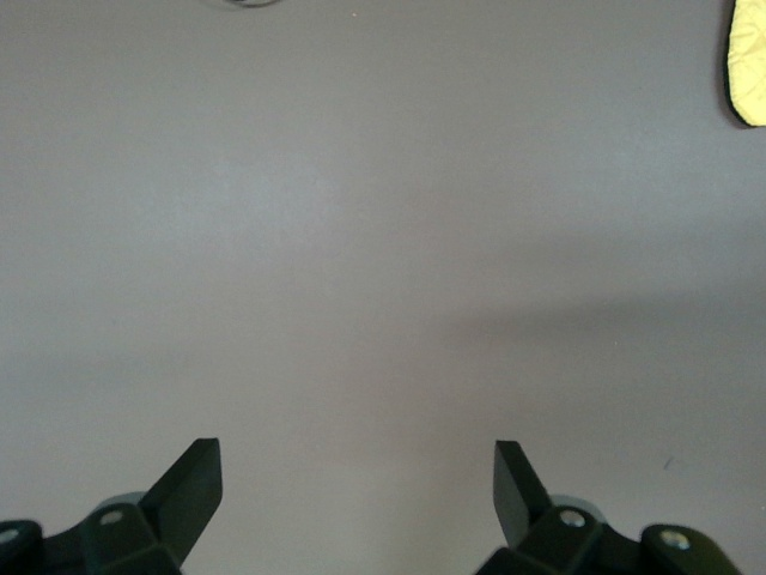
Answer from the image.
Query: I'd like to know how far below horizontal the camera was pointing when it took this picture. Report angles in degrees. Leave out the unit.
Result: 81
